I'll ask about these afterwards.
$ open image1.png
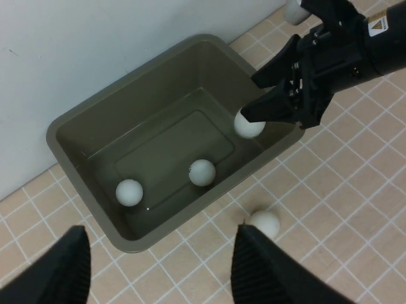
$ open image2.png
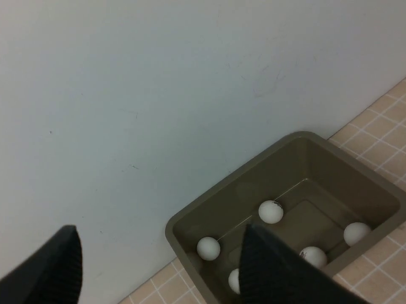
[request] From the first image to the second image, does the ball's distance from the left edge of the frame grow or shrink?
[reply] grow
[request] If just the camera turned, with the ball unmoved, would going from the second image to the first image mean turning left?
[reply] no
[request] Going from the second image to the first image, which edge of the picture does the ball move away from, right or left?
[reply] right
